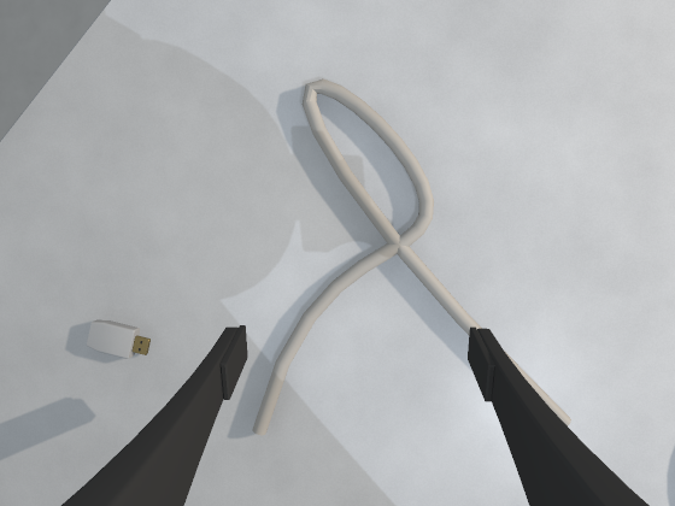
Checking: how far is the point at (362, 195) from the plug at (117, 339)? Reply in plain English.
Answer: I get 13.5 cm.
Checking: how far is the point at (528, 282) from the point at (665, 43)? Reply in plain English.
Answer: I get 12.5 cm.
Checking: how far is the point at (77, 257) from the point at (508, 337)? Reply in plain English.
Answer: I get 21.1 cm.
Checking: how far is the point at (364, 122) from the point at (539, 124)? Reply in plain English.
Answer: I get 8.1 cm.
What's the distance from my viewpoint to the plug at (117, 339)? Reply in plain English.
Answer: It's roughly 22.7 cm from the lens.
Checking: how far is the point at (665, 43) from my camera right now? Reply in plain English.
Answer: The depth is 20.6 cm.
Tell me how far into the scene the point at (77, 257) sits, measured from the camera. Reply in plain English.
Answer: Somewhere near 23.3 cm.
